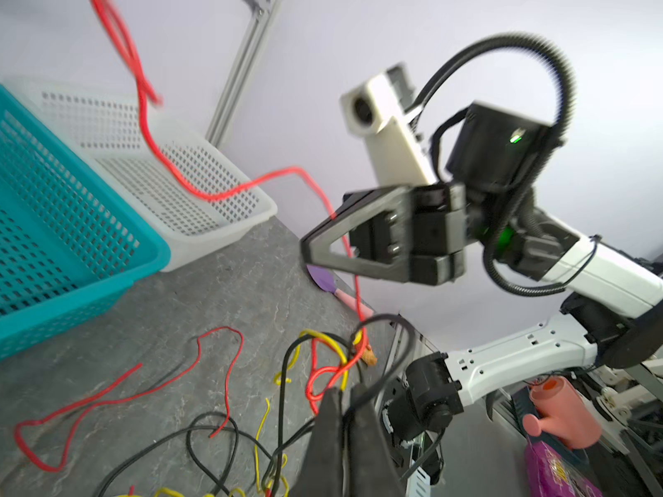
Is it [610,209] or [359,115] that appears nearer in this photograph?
[359,115]

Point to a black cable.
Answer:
(387,317)

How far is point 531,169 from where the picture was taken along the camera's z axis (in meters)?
0.229

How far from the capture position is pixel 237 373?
400 millimetres

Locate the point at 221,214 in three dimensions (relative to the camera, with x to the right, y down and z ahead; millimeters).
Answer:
(-233, -68, 605)

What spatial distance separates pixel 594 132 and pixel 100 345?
87.8cm

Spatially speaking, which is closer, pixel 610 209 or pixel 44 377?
pixel 44 377

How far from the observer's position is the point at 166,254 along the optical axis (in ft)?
1.109

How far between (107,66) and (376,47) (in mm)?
544

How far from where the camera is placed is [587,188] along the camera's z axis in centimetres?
56.5

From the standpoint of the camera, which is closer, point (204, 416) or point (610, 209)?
point (204, 416)

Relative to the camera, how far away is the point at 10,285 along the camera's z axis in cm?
32.2

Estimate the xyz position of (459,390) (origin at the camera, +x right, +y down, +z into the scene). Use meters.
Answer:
(0.185, 0.191, 0.400)

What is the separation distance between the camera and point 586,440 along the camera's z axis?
641mm

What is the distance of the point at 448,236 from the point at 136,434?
0.352m

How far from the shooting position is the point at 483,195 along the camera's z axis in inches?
9.66

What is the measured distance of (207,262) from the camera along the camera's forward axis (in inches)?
20.25

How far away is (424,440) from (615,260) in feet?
1.286
